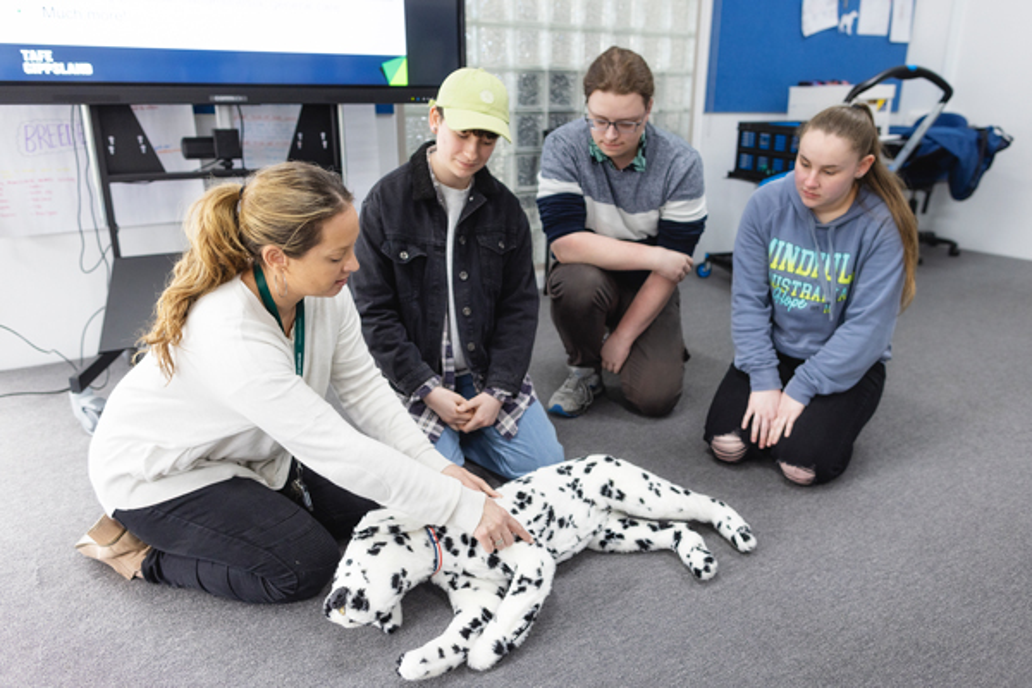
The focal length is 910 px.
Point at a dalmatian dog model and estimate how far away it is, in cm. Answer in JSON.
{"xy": [520, 568], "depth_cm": 168.6}
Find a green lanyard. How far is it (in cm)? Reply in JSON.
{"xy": [281, 324], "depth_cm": 168.5}
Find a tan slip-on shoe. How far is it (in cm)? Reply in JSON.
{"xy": [114, 547], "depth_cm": 184.8}
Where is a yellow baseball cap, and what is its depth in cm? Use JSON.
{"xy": [475, 102], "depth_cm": 190.8}
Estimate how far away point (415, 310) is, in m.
2.145
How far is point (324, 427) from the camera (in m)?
1.583
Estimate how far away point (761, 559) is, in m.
1.919
